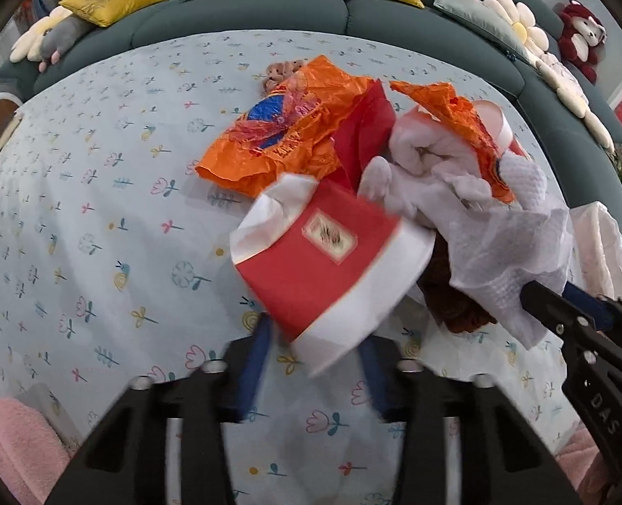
Checking point (x=514, y=277) against point (x=189, y=238), the farther from the camera turns out to be point (x=189, y=238).
Checking point (x=191, y=167) against point (x=103, y=301), the farther from the camera turns out to be point (x=191, y=167).
Checking point (x=136, y=140) against point (x=208, y=338), the farther from the camera turns out to be point (x=136, y=140).
From the viewpoint of this photo, point (x=128, y=353) is 12.1 centimeters away.
